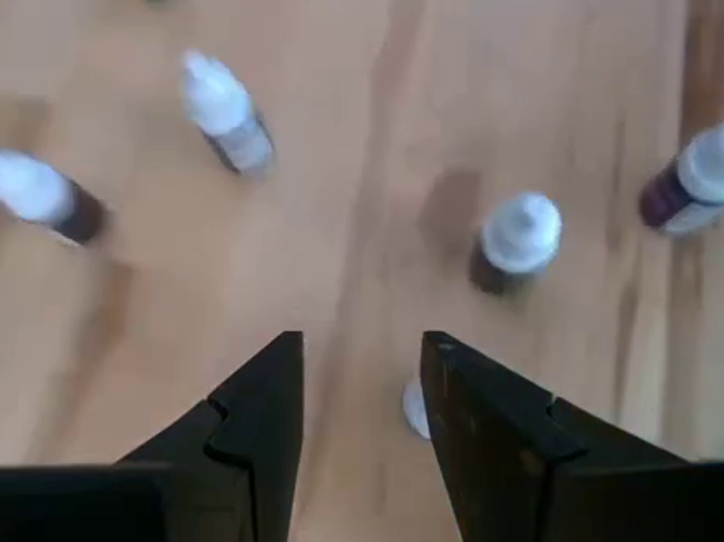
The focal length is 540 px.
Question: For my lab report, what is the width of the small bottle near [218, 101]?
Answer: approx. 18 mm

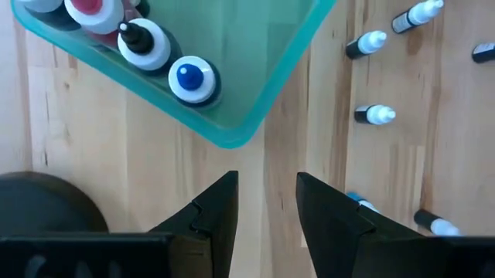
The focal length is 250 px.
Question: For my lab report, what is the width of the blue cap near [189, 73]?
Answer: approx. 16 mm

